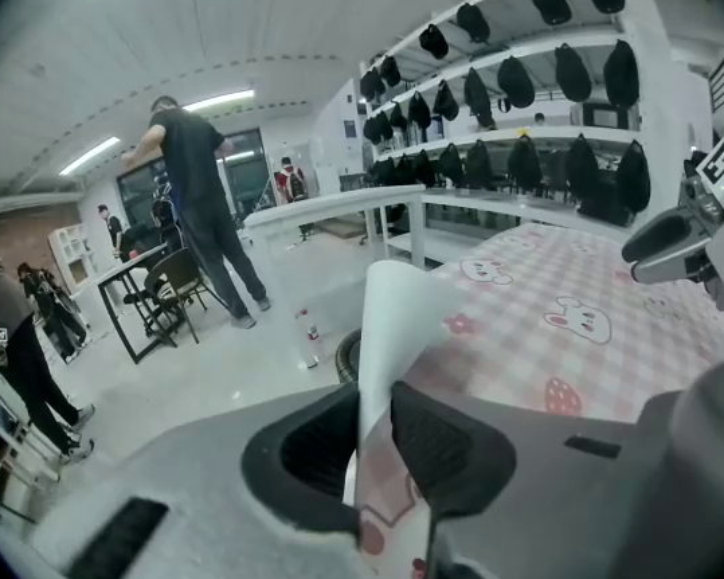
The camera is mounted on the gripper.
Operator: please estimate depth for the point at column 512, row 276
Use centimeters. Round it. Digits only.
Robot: 26
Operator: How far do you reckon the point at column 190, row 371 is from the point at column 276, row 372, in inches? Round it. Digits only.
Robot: 27
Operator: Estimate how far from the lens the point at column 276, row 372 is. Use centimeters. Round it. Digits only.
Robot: 106
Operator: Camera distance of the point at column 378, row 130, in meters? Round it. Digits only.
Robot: 1.44
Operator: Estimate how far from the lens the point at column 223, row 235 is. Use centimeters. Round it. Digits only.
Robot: 128
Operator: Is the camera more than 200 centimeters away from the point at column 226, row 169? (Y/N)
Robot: Y.
